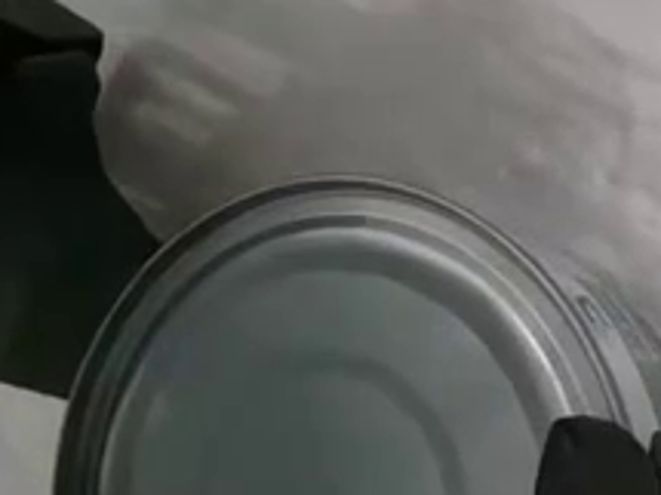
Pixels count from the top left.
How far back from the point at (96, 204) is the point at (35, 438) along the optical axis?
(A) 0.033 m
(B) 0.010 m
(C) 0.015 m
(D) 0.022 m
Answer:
(A) 0.033 m
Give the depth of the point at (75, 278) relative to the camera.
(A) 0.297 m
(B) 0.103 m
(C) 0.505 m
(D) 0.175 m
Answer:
(D) 0.175 m
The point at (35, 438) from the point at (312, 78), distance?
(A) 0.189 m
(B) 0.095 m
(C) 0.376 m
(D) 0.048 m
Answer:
(B) 0.095 m
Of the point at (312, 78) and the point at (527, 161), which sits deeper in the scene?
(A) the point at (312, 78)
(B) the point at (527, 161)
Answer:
(A) the point at (312, 78)
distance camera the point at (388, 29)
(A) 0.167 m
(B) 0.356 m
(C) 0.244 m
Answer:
(A) 0.167 m
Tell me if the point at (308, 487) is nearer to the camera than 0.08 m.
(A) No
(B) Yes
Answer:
(A) No
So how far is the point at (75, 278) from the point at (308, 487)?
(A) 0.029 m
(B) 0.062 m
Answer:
(B) 0.062 m
